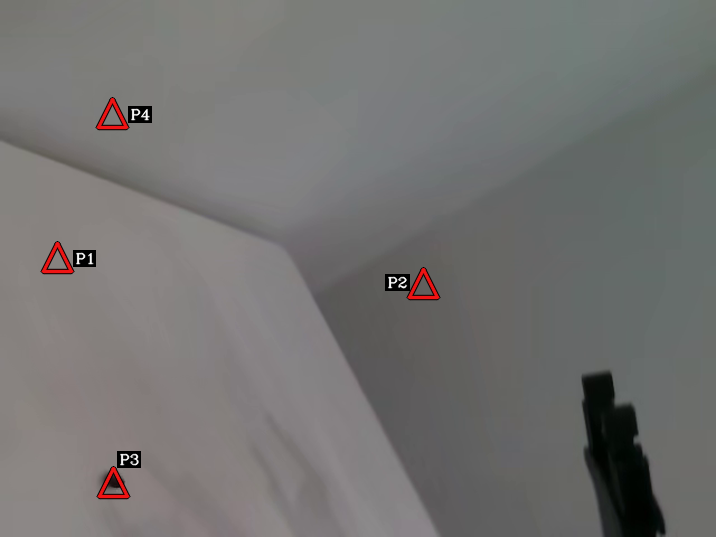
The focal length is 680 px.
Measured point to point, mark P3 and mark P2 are 0.700 m apart.
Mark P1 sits 0.413 m from the camera.
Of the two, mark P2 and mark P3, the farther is mark P2.
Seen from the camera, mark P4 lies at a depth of 0.473 m.
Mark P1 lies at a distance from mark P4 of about 0.118 m.
